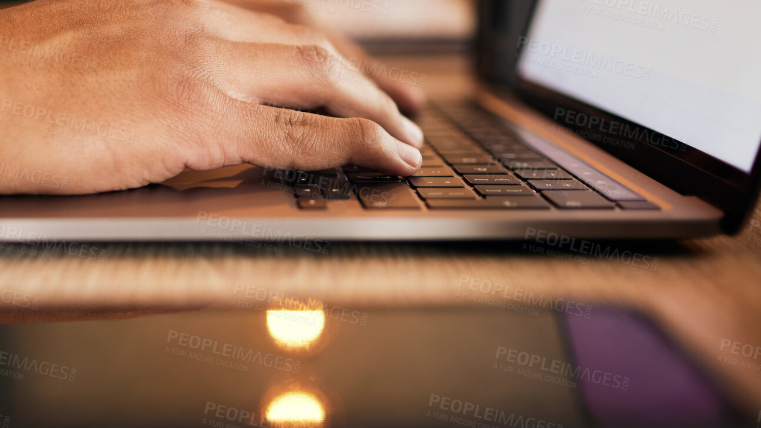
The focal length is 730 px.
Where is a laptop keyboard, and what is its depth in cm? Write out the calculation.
Position in the image: (470, 174)
Endpoints: (282, 174), (656, 206)
Span in the image = sqrt((656 - 282)^2 + (206 - 174)^2) = 375 px
Real span ≈ 10.8 cm
Distance = focal length * real span / span in the image = 730 * 10.8 / 375 = 21.0 cm
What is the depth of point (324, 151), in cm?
21.2
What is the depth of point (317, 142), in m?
0.21
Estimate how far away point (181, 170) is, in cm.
21.1
